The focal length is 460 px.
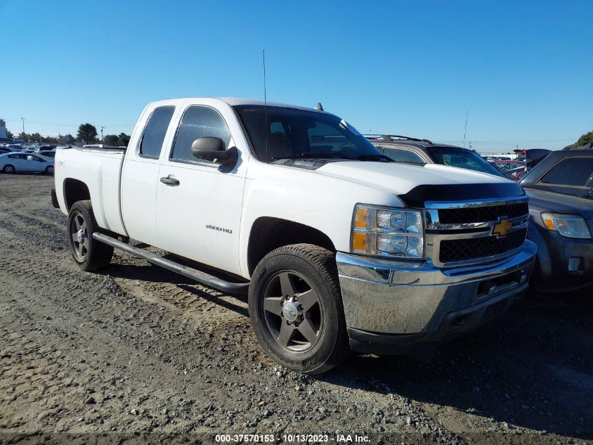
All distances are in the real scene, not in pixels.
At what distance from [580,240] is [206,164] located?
11.7 ft

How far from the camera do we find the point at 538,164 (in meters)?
5.98

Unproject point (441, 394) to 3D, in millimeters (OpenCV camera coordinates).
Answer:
(987, 1171, 3130)

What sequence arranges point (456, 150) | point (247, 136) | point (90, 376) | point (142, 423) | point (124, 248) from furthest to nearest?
point (456, 150) > point (124, 248) > point (247, 136) > point (90, 376) > point (142, 423)

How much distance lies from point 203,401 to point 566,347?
123 inches

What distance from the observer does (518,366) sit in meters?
3.59

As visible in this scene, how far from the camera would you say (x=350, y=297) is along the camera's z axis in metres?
2.84

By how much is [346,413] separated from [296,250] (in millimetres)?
1082

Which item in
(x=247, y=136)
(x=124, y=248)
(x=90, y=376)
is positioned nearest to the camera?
(x=90, y=376)

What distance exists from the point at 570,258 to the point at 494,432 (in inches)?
93.3

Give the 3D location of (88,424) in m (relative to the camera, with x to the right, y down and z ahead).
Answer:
(-1.18, 1.15, 2.62)

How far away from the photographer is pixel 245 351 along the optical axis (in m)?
3.67

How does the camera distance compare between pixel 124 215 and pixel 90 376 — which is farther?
pixel 124 215

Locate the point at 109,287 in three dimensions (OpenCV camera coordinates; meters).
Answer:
(-2.10, 0.73, 5.17)

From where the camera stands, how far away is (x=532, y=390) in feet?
10.6

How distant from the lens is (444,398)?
3.08 meters

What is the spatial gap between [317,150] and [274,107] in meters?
0.67

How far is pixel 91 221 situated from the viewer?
217 inches

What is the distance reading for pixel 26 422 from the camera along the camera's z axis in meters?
2.61

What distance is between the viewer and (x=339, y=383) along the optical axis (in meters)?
3.22

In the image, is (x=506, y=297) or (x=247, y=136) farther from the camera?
(x=247, y=136)

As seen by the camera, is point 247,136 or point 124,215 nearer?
point 247,136

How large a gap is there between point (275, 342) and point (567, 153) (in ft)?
15.2
